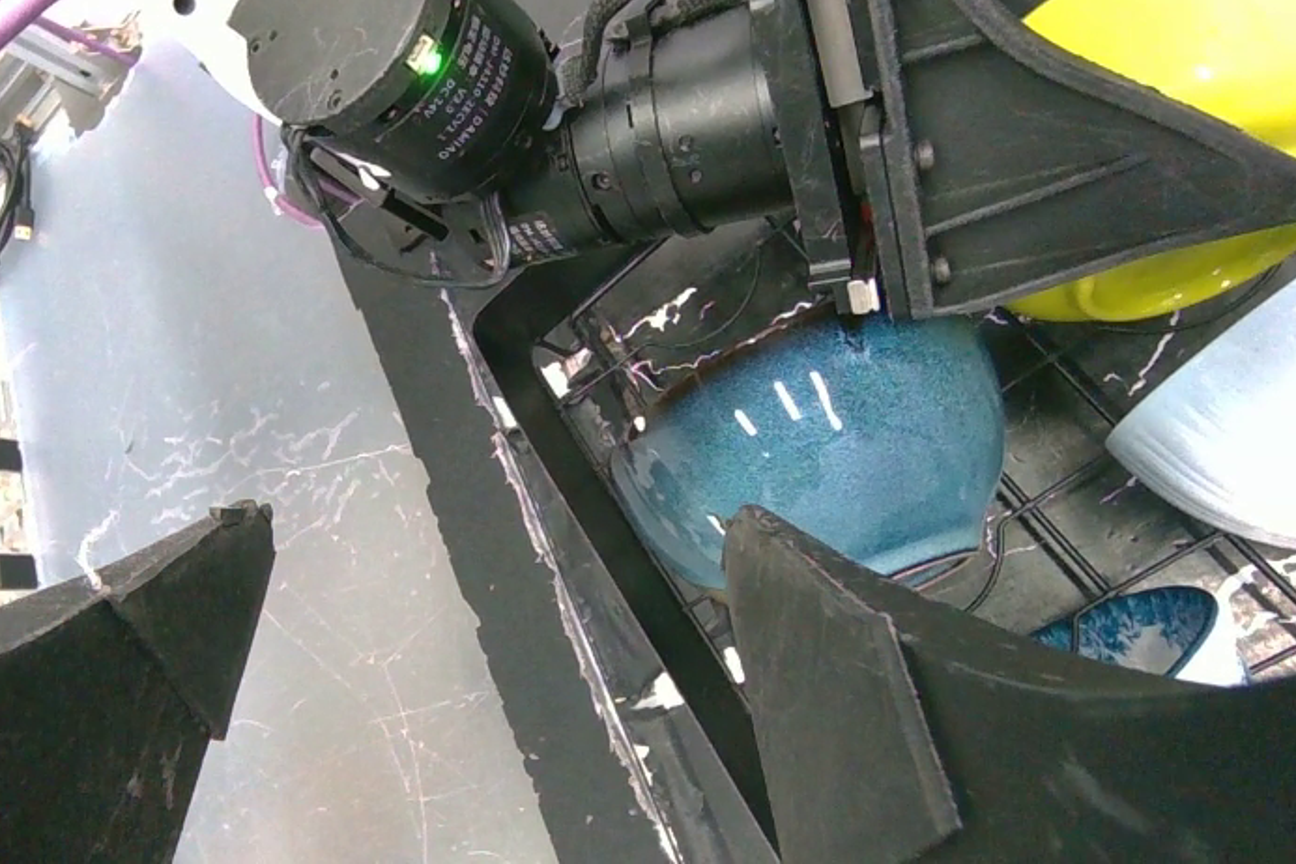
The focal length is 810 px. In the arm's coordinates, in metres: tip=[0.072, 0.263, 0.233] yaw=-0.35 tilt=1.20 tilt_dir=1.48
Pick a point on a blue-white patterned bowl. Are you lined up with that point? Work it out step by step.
Blue-white patterned bowl: pixel (1164, 631)
Where the gripper would land, going straight down: (701, 556)
Error right in the image ≈ 0.115 m
Error up in the image ≈ -0.024 m
Image right, in the arm's axes = (cos(yaw), sin(yaw)) = (cos(-0.35), sin(-0.35)) = (0.939, -0.343)
Image up, in the arm's axes = (-sin(yaw), cos(yaw)) = (0.343, 0.939)
Move = error right × image right + error up × image up = 0.115 × (0.939, -0.343) + (-0.024) × (0.343, 0.939) = (0.100, -0.062) m
Target = tip + move = (0.072, 0.263) + (0.100, -0.062) = (0.172, 0.201) m
Length of the move = √(0.100² + (-0.062)²) = 0.118 m
Lined up (within 0.02 m)? 0.118 ≥ 0.02, so no
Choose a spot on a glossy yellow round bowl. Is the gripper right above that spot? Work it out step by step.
Glossy yellow round bowl: pixel (1207, 32)
Where the gripper would land, going straight down: (701, 556)
Error right in the image ≈ 0.132 m
Error up in the image ≈ 0.103 m
Image right, in the arm's axes = (cos(yaw), sin(yaw)) = (cos(-0.35), sin(-0.35)) = (0.939, -0.343)
Image up, in the arm's axes = (-sin(yaw), cos(yaw)) = (0.343, 0.939)
Move = error right × image right + error up × image up = 0.132 × (0.939, -0.343) + 0.103 × (0.343, 0.939) = (0.159, 0.051) m
Target = tip + move = (0.072, 0.263) + (0.159, 0.051) = (0.231, 0.314) m
Length of the move = √(0.159² + 0.051²) = 0.167 m
Lined up (within 0.02 m)? 0.167 ≥ 0.02, so no
